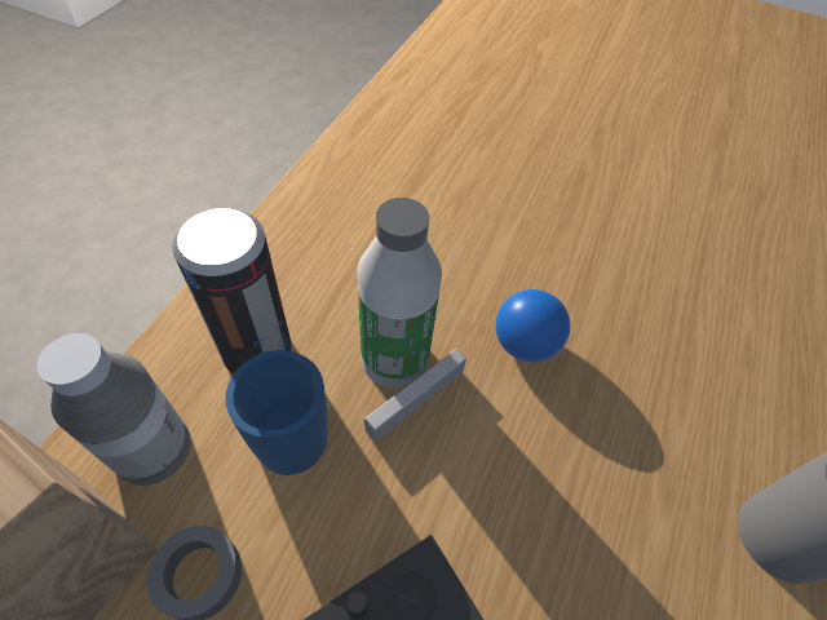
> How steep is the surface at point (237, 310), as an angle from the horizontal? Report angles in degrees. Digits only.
90
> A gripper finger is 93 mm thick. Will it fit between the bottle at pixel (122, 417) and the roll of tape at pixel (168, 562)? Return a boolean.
False
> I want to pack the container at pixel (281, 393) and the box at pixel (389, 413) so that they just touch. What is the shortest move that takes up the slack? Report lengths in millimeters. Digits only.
25
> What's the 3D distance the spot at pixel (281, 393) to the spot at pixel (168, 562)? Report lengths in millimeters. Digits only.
120
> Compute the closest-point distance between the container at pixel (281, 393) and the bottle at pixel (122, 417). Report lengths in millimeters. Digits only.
41
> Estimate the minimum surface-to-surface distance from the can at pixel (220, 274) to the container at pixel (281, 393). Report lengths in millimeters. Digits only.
24
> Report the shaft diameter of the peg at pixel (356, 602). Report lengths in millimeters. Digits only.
10
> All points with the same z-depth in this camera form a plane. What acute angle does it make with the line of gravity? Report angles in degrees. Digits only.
55
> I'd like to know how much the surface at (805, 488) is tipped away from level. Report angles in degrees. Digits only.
89
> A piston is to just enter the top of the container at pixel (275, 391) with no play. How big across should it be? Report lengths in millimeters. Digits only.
49
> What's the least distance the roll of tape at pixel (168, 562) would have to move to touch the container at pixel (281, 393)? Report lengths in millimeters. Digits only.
47
